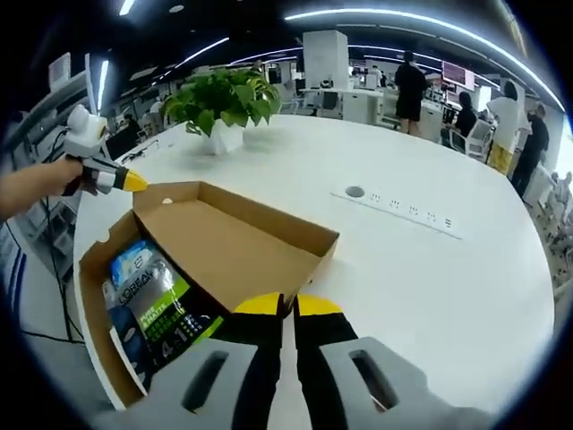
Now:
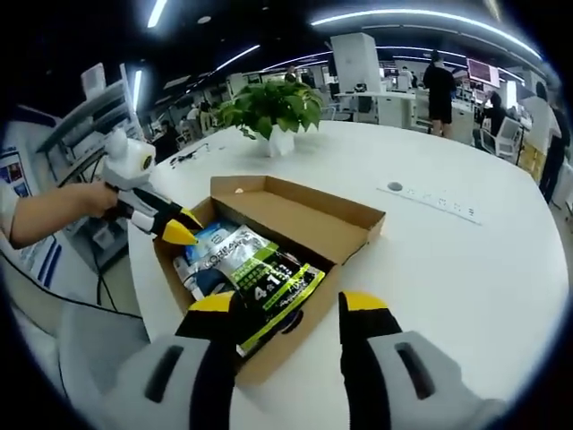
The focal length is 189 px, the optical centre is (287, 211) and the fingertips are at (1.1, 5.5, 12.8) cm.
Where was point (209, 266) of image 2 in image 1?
[123, 302]
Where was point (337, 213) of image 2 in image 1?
[282, 234]
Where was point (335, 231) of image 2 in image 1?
[277, 259]
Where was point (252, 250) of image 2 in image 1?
[161, 288]
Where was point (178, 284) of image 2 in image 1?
[99, 319]
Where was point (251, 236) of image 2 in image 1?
[163, 268]
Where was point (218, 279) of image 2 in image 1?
[130, 321]
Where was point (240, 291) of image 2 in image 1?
[148, 343]
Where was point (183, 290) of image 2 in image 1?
[101, 328]
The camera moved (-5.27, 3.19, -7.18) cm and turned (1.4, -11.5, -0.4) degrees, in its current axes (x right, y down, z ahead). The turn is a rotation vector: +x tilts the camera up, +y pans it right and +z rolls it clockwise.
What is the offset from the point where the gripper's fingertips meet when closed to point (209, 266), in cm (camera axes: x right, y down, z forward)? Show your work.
In image 1: (123, 302)
Lens distortion: too large to triangulate
Depth ≈ 24.4 cm
Right of the camera ≈ -11.1 cm
Down from the camera ≈ 7.8 cm
From the fingertips = (right, down, depth) − fingertips = (-11.1, 7.8, 24.4) − (1.1, 5.5, 12.8) = (-12.2, 2.3, 11.6) cm
Between the fingers? no
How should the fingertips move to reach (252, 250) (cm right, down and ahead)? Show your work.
In image 1: (161, 288)
Lens distortion: too large to triangulate
Depth ≈ 25.0 cm
Right of the camera ≈ -4.8 cm
Down from the camera ≈ 5.3 cm
From the fingertips = (right, down, depth) − fingertips = (-4.8, 5.3, 25.0) − (1.1, 5.5, 12.8) = (-5.9, -0.2, 12.2) cm
Between the fingers? no
